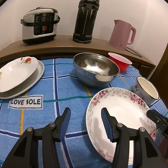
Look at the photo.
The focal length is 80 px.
What's the range from the camera to the pink kettle at x=122, y=35, in centimeters? Roughly is fine. Format: JSON
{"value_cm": 43}

Which is further into the scene, the red bowl at x=120, y=62 or the grey plate at x=38, y=76? Format: JSON
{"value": "red bowl"}

Give the depth of the spot at x=76, y=61 relative to the camera. Report lengths in centimeters. Roughly is fine. Format: JSON
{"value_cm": 21}

How far back from the lens is the wooden sideboard at x=65, y=42, in centimeters? Roughly is fine. Format: JSON
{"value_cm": 36}

i need the depth for the blue checked tablecloth at x=58, y=84
Report lengths in centimeters. Roughly is fine. Format: JSON
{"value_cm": 20}

What's the camera depth reading for the black flask at x=84, y=22, in centimeters? Roughly is fine. Format: JSON
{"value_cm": 31}

depth from camera for the steel bowl at x=95, y=68
Report lengths in centimeters. Roughly is fine. Format: JSON
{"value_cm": 24}

